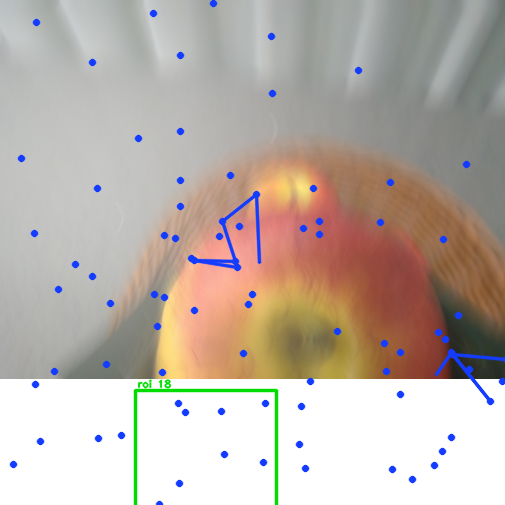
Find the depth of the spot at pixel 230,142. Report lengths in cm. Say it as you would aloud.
thirty-seven centimetres
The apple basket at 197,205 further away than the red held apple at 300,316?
yes
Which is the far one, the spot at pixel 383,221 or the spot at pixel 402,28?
the spot at pixel 402,28
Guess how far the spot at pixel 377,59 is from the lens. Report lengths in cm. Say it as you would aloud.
forty-two centimetres
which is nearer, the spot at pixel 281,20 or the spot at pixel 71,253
the spot at pixel 71,253
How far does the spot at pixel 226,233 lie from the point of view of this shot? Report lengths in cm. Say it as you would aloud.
seven centimetres
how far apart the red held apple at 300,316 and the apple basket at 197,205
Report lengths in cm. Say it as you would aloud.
eighteen centimetres
